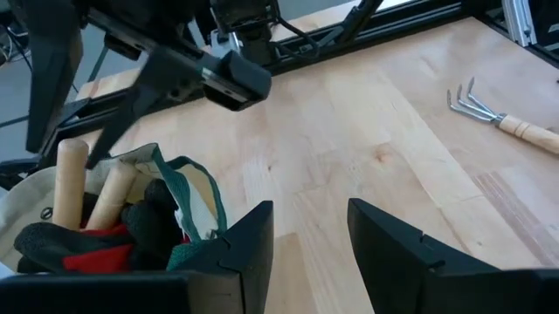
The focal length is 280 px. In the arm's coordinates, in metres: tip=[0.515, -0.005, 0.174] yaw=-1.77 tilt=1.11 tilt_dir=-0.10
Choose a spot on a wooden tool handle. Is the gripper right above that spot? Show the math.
Wooden tool handle: at (72, 147)
Spot straight below the gripper: below the picture
Error right in the picture ≈ -0.136 m
Error up in the picture ≈ 0.059 m
Picture right, in the arm's axes = (cos(yaw), sin(yaw)) = (cos(-1.77), sin(-1.77)) = (-0.198, -0.980)
Picture up, in the arm's axes = (-sin(yaw), cos(yaw)) = (0.980, -0.198)
Move = error right * picture right + error up * picture up = -0.136 * (-0.198, -0.980) + 0.059 * (0.980, -0.198) = (0.085, 0.122) m
Target = tip + move = (0.515, -0.005) + (0.085, 0.122) = (0.600, 0.117) m
Distance to move = sqrt(0.085^2 + 0.122^2) = 0.149 m
Lined up (within 0.02 m)? 0.149 >= 0.02, so no
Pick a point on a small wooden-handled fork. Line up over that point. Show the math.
Small wooden-handled fork: at (534, 134)
Spot straight below the gripper: below the picture
Error right in the picture ≈ 0.221 m
Error up in the picture ≈ 0.153 m
Picture right, in the arm's axes = (cos(yaw), sin(yaw)) = (cos(-1.77), sin(-1.77)) = (-0.198, -0.980)
Picture up, in the arm's axes = (-sin(yaw), cos(yaw)) = (0.980, -0.198)
Move = error right * picture right + error up * picture up = 0.221 * (-0.198, -0.980) + 0.153 * (0.980, -0.198) = (0.106, -0.247) m
Target = tip + move = (0.515, -0.005) + (0.106, -0.247) = (0.621, -0.252) m
Distance to move = sqrt(0.106^2 + (-0.247)^2) = 0.269 m
Already lined up (within 0.02 m)? 0.269 >= 0.02, so no
